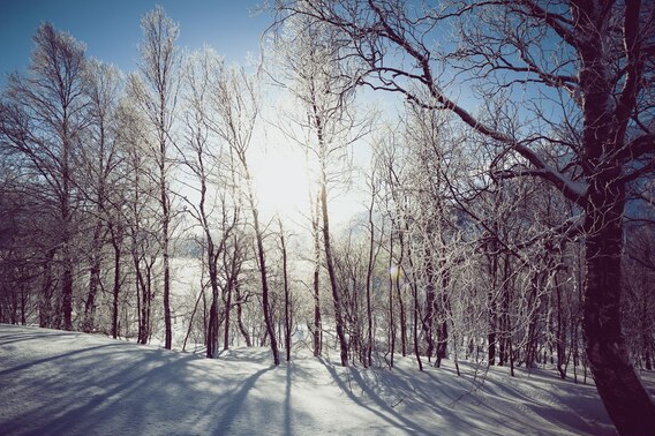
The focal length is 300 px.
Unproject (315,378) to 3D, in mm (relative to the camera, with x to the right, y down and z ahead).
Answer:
(-212, 2958, 5505)

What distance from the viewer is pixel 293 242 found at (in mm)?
13937

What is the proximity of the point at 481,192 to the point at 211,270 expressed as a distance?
9.00m

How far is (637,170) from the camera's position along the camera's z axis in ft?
11.5

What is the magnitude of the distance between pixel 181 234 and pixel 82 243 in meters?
3.50

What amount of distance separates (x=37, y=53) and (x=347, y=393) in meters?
15.9

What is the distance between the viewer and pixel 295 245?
13.7m

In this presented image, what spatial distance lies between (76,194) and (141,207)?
2774 mm

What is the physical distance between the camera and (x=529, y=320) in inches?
112

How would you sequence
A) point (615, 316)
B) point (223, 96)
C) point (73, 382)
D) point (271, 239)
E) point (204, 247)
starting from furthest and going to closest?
point (271, 239)
point (204, 247)
point (223, 96)
point (615, 316)
point (73, 382)

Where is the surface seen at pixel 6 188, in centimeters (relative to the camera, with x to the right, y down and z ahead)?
(-1112, -101, 1064)

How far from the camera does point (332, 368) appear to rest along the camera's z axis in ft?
25.6

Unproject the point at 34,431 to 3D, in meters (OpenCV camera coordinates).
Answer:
(-1.89, 1.38, 1.96)

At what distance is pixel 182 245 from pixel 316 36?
10686mm

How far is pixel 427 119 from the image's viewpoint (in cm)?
647

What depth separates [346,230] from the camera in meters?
14.3

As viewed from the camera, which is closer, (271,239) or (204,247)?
(204,247)

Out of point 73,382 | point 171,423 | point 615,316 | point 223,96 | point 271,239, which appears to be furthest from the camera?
point 271,239

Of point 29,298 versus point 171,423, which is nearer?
point 171,423

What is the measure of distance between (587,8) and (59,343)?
773 cm

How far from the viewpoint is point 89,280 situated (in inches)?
495

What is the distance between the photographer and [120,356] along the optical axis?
3.73m

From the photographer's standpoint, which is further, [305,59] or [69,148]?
[69,148]
